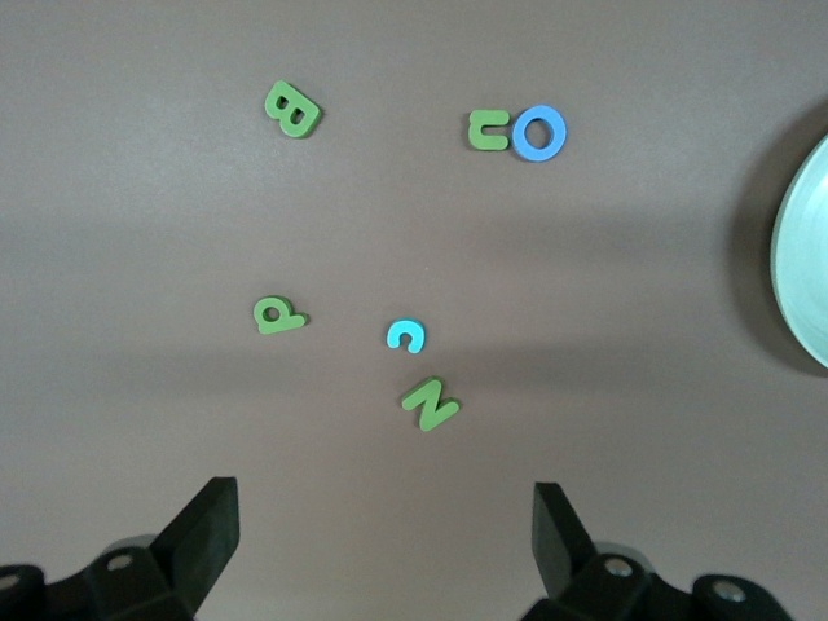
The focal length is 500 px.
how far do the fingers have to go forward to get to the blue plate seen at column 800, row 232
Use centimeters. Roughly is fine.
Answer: 18 centimeters
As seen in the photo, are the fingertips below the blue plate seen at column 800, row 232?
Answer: yes
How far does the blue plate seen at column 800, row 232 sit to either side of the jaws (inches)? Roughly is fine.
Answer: right 10 inches
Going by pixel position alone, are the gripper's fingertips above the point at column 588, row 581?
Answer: yes
